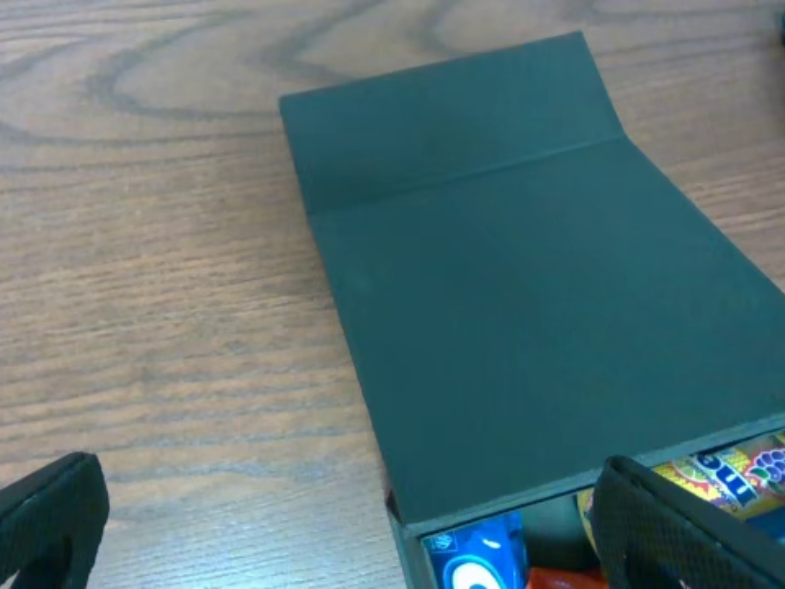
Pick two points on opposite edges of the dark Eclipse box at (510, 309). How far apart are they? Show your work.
True size ≈ 20.0 cm
Opposite edges: (350, 354), (736, 248)
Size in pixels = √((736 − 350)² + (354 − 248)²) = 400 px
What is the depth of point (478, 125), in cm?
32.3
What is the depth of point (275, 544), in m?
0.268
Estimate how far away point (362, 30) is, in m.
0.337
